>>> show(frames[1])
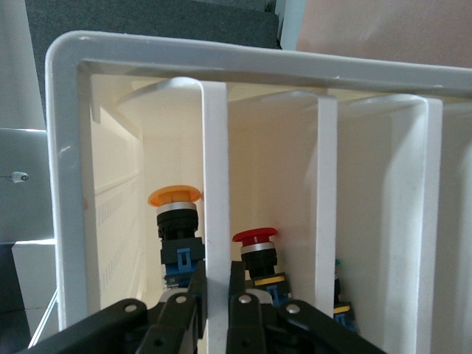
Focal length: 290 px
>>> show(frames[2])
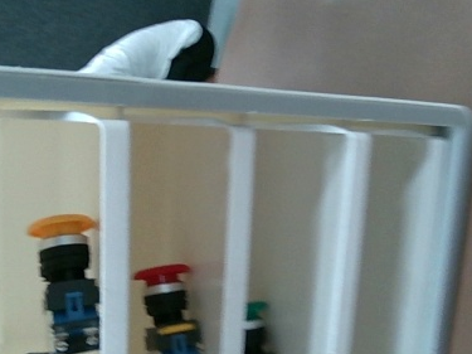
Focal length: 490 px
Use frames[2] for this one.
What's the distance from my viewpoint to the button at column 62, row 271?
10.9 in
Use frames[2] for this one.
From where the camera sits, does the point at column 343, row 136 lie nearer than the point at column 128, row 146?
nope
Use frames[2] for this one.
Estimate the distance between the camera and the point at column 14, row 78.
7.7 in
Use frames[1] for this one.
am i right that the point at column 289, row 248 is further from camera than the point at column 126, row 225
nope
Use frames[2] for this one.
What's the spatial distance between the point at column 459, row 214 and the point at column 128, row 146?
8.4 in
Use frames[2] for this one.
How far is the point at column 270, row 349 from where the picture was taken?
13.8 in
